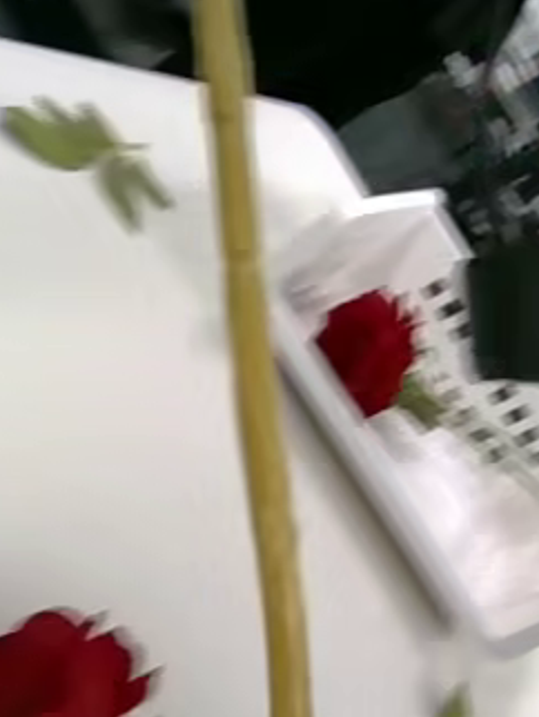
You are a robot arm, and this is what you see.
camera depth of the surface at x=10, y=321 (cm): 51
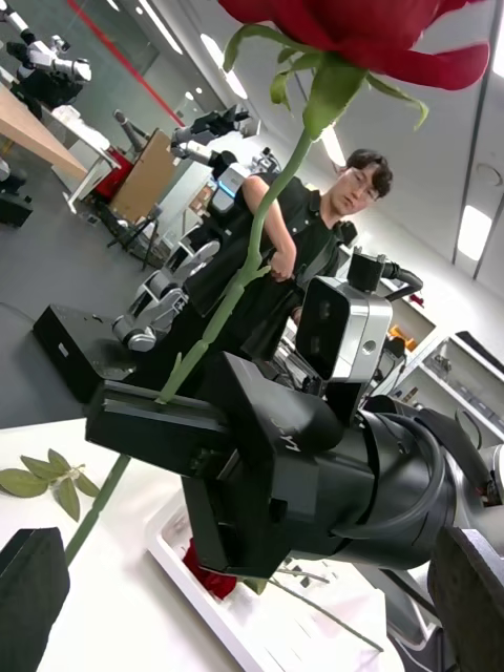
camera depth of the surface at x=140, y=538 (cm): 60
